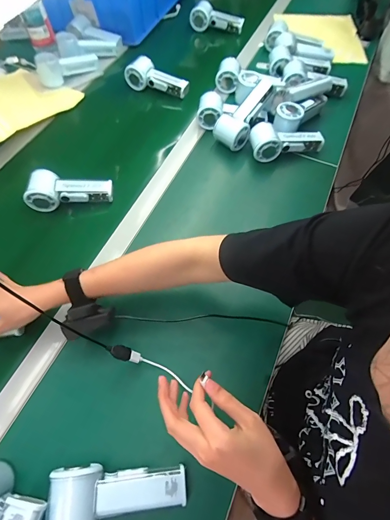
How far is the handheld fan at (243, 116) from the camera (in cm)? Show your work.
Edge pixels: (266, 77), (228, 148)
Real size ≈ 17.0 cm
Apparent size = √((266 - 228)² + (148 - 77)²) = 81 px
Focal length ≈ 300 px
Depth = focal length × real size / apparent size = 300 × 17.0 / 81 = 63.0 cm
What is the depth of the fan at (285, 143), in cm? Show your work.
Edge pixels: (252, 149), (322, 135)
Real size ≈ 14.7 cm
Apparent size = √((322 - 252)² + (149 - 135)²) = 71 px
Depth = focal length × real size / apparent size = 300 × 14.7 / 71 = 62.1 cm
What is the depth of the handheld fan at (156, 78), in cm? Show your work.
Edge pixels: (127, 65), (183, 98)
Real size ≈ 15.7 cm
Apparent size = √((183 - 127)² + (98 - 65)²) = 65 px
Depth = focal length × real size / apparent size = 300 × 15.7 / 65 = 72.5 cm
